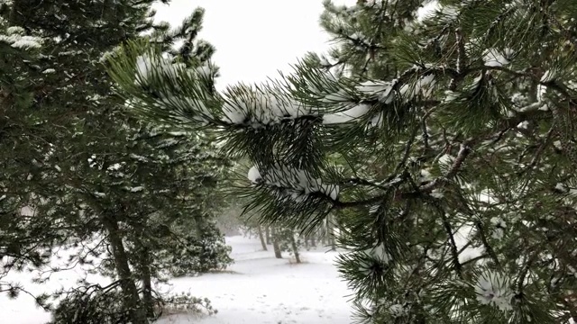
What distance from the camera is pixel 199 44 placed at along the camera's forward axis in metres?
4.10

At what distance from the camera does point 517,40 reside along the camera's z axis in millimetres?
1355

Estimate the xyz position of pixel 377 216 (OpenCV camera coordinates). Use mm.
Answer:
(293, 180, 1244)

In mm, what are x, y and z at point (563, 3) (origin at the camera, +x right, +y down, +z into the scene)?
(943, -547, 1297)

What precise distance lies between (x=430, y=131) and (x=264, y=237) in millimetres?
37871

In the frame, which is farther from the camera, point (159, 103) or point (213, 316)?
point (213, 316)

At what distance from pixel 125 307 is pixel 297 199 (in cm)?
572

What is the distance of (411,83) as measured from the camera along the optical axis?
0.99 metres

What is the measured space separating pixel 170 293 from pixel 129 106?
11941 mm

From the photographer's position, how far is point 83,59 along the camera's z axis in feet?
12.1

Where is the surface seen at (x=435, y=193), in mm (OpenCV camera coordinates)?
(598, 127, 1539)

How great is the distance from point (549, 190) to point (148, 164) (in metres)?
4.22

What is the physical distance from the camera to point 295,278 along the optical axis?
17.1 m

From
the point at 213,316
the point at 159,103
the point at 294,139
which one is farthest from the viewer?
the point at 213,316

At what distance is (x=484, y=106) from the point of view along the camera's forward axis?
116 cm

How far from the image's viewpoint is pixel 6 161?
368 centimetres

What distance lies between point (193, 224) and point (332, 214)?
11.2m

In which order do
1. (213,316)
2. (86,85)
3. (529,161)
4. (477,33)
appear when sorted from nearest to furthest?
(477,33)
(529,161)
(86,85)
(213,316)

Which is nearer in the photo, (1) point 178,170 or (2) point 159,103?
(2) point 159,103

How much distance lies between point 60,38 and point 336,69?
2822 mm

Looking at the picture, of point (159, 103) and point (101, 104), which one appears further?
point (101, 104)

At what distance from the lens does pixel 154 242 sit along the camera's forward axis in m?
5.30

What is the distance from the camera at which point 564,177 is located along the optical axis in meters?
2.10
